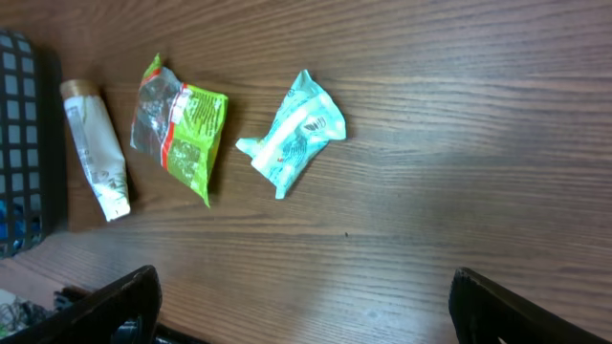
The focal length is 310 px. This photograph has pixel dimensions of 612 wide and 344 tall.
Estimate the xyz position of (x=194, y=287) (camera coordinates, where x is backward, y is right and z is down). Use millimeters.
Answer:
(-447, -157, 169)

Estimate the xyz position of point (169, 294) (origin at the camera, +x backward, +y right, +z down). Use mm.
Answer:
(-467, -202, 189)

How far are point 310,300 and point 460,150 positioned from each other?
0.24m

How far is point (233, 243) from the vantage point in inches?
16.23

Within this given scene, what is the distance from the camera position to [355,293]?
0.35 metres

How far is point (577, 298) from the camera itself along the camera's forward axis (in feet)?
0.89

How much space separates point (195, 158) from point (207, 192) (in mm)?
47

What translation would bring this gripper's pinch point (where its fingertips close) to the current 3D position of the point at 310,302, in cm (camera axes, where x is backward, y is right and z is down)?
(-28.0, 0.9, 12.5)

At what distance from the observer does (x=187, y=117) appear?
0.38 m

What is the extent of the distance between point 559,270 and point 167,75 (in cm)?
47.8

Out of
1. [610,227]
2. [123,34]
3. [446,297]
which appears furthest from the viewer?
[123,34]

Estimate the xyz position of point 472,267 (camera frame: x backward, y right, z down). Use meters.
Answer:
(-0.301, 0.166, 0.095)

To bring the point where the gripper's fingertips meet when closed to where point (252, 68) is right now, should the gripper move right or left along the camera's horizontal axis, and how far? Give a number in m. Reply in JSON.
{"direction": "left", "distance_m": 0.061}

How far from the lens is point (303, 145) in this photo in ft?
1.09

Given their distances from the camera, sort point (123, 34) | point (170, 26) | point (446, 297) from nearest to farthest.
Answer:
point (446, 297) → point (170, 26) → point (123, 34)

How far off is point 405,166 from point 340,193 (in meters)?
0.08

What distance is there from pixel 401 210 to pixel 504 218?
3.66 inches

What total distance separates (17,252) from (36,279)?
0.544ft

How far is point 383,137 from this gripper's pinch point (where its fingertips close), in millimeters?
255

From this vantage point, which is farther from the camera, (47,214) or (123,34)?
(47,214)

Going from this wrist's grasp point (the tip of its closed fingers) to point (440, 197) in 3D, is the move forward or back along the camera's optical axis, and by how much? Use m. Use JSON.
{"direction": "forward", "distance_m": 0.213}

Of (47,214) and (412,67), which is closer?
(412,67)

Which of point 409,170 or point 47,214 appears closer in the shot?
point 409,170

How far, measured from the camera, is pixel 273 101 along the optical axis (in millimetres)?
373

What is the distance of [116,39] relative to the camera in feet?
1.55

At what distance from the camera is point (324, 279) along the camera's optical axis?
14.35 inches

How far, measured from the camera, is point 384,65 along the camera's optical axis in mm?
319
